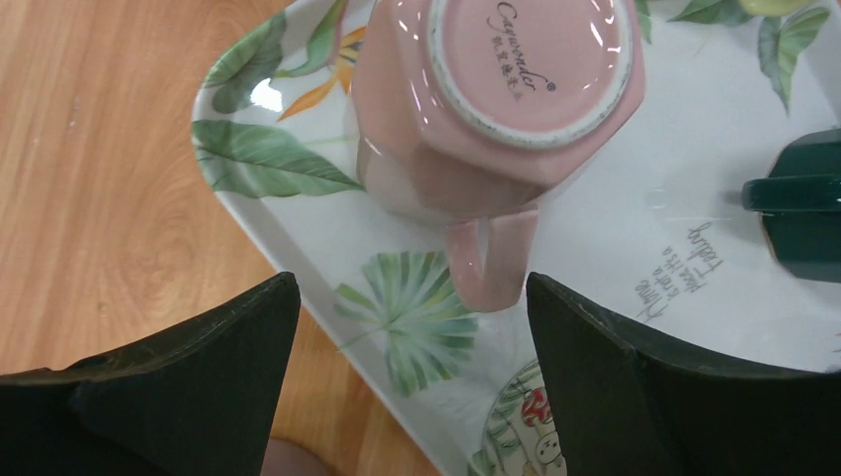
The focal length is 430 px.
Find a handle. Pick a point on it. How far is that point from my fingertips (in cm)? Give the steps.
Where the fingertips would meet: at (399, 287), depth ~ 14.9 cm
Handle: at (807, 192), depth ~ 18.3 cm
Forward = object depth - fingertip depth = 18.3 - 14.9 = 3.4 cm
Right of the fingertips ~ 17.6 cm
Down from the fingertips ~ -3.6 cm
Distance = sqrt(forward**2 + right**2 + down**2) = sqrt(3.4**2 + 17.6**2 + (-3.6)**2) = 18.3 cm
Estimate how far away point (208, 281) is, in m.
0.19
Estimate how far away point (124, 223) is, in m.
0.18
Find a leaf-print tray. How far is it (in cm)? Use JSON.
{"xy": [650, 240], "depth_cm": 22.4}
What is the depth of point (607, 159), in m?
0.22
